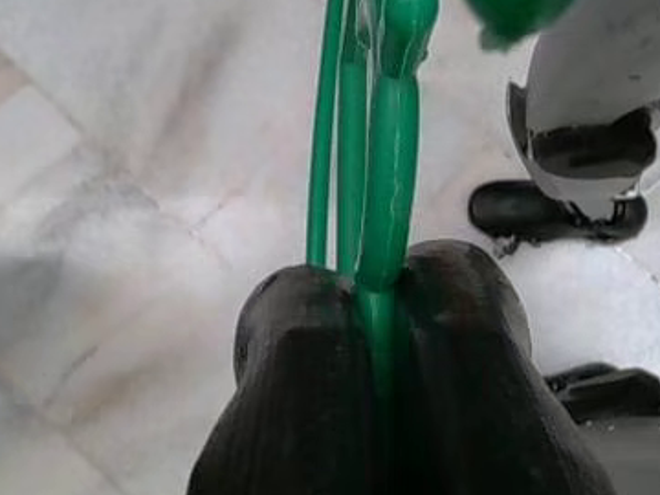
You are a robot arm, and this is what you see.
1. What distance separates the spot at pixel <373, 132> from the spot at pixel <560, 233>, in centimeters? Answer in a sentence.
It comes to 75.8 cm.
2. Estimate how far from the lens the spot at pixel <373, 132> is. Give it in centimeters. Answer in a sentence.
Its depth is about 7.9 cm.
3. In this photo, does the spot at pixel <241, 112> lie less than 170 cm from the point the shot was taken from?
Yes
